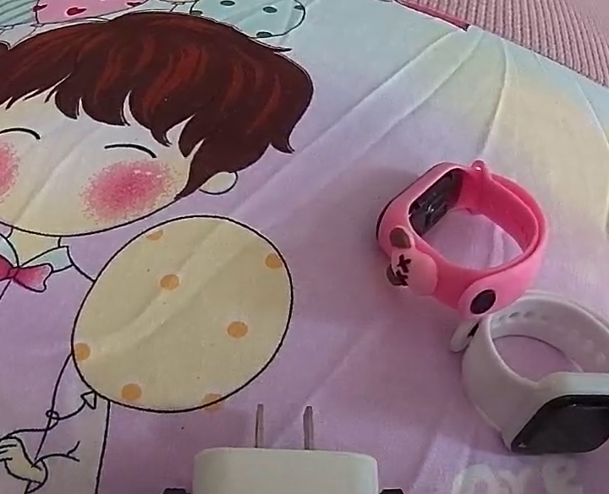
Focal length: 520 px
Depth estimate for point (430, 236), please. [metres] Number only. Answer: 0.176
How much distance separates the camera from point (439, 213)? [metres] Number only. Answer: 0.172
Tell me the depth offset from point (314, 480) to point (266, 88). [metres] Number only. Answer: 0.112
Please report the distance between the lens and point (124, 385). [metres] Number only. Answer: 0.128
